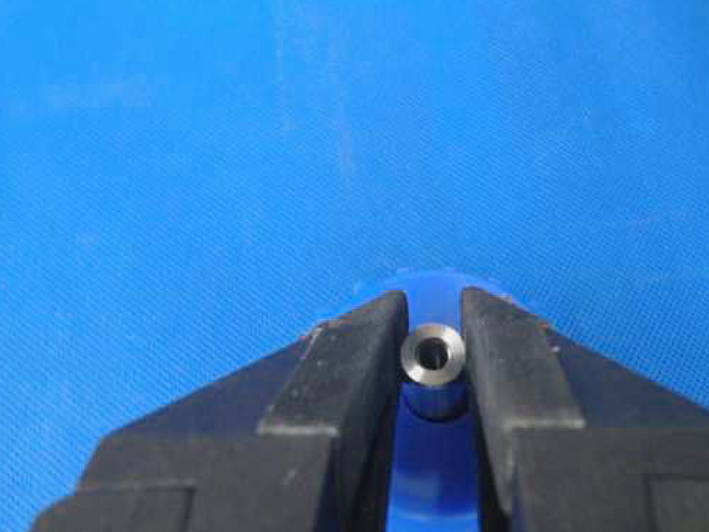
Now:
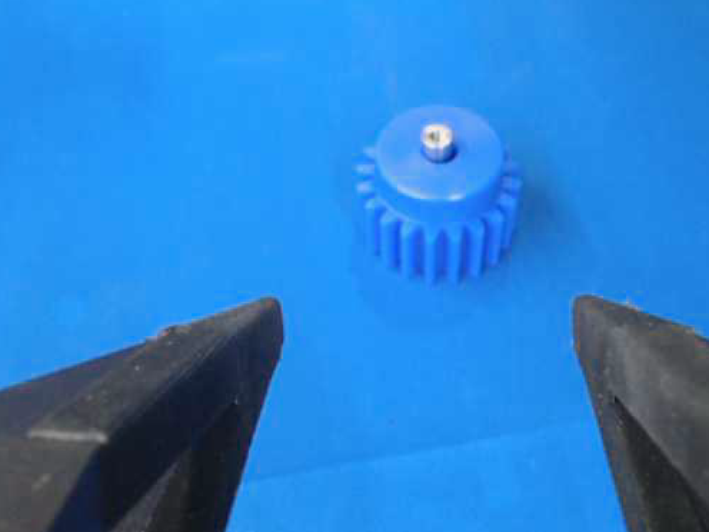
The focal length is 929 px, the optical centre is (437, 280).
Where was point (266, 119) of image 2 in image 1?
[116, 227]
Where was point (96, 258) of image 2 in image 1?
out of view
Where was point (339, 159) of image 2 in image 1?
[249, 315]
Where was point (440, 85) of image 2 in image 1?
[434, 152]
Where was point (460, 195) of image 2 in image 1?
hidden
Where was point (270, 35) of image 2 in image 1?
[132, 46]
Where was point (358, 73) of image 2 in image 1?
[286, 128]
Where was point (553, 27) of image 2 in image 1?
[628, 35]
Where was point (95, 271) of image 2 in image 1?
out of view
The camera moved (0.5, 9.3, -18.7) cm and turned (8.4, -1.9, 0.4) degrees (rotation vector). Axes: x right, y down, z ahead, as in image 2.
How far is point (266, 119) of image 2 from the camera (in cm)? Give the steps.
Match in image 1: (116, 227)
Lens distortion: small
With the camera's turn undone = (116, 227) rotated by (-8.4, 1.9, -0.4) degrees = (149, 365)
Parallax in y = 365 - 119 = 246 px
Pixels from centre = 365 - 280 = 85 px
Depth = (focal length * move down - pixels from centre * move ahead) / parallax = (929 * 9.3 - 85 * (-18.7)) / 246 = (8639.7 - (-1589.5)) / 246 = 10229.2 / 246 = 41.6 cm
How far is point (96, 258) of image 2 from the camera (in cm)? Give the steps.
Match in image 1: out of view, so can't triangulate
Depth: about 36.9 cm
